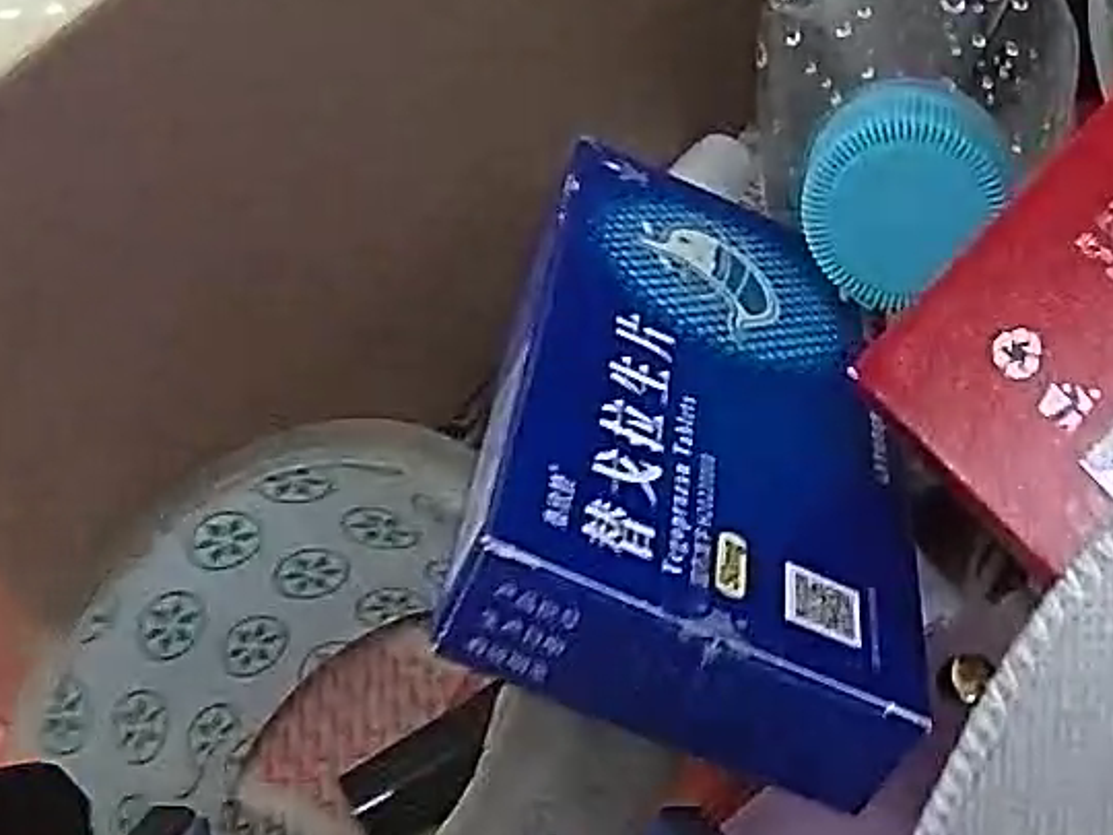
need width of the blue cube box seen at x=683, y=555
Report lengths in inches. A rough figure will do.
approx. 2in
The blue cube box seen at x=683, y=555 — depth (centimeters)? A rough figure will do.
approx. 17cm
